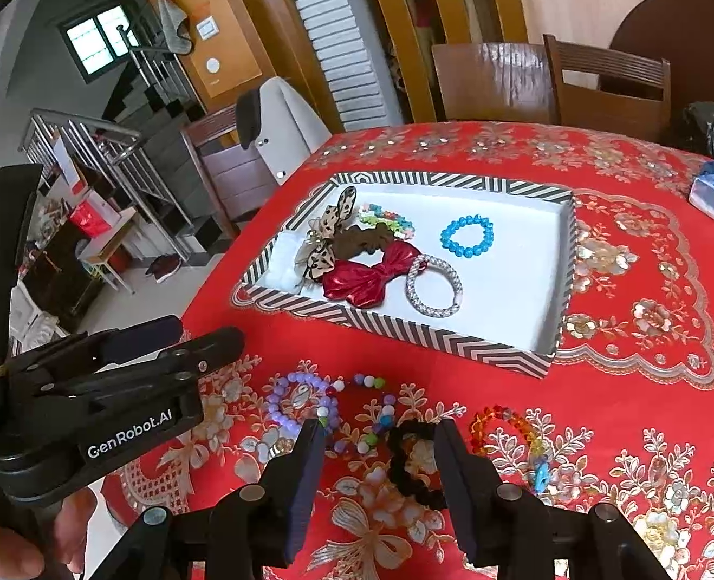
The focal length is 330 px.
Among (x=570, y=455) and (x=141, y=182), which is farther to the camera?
(x=141, y=182)

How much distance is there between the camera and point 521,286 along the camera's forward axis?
28.9 cm

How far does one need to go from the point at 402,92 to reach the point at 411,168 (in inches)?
34.83

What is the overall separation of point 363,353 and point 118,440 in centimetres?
23.5

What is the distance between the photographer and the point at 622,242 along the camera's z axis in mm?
290

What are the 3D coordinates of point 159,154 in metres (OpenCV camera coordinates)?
(-1.733, -1.274, 2.422)

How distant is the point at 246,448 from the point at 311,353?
10.9 centimetres

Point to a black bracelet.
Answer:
[414, 467]

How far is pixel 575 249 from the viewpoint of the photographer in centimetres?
25.5

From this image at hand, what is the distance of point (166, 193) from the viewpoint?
1.980 metres

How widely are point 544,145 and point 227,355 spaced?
0.569m

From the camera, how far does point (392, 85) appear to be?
1125 mm

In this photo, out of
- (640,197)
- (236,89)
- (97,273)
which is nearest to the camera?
(640,197)

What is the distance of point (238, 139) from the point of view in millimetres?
988

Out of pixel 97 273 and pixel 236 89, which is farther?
pixel 97 273

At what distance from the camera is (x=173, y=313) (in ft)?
6.026

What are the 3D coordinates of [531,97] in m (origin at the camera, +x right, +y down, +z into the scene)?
(0.496, -0.600, 0.777)

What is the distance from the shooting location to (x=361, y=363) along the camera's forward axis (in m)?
0.288
